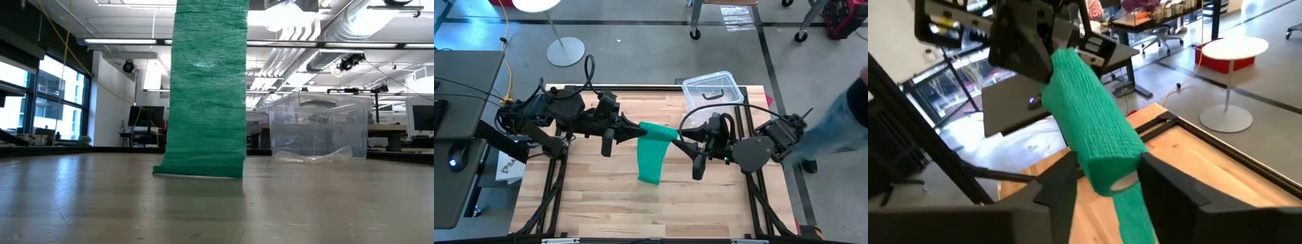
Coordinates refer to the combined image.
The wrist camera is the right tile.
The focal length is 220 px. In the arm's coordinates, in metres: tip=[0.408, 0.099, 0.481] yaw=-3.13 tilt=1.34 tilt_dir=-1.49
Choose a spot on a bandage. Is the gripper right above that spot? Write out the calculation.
Bandage: at (1095, 138)
Where the gripper would land: (1110, 159)
Gap right in the image ≈ -0.006 m
Gap up in the image ≈ 0.009 m
Image right, in the arm's axes = (cos(yaw), sin(yaw)) = (cos(-3.13), sin(-3.13)) = (-1.000, -0.012)
Image up, in the arm's axes = (-sin(yaw), cos(yaw)) = (0.012, -1.000)
Move = gap right · image right + gap up · image up = -0.006 · (-1.000, -0.012) + 0.009 · (0.012, -1.000) = (0.006, -0.009) m
Target = tip + move = (0.408, 0.099) + (0.006, -0.009) = (0.414, 0.090) m
Distance to move = √(0.006² + (-0.009)²) = 0.011 m
Lined up (within 0.02 m)? 0.011 < 0.02, so yes
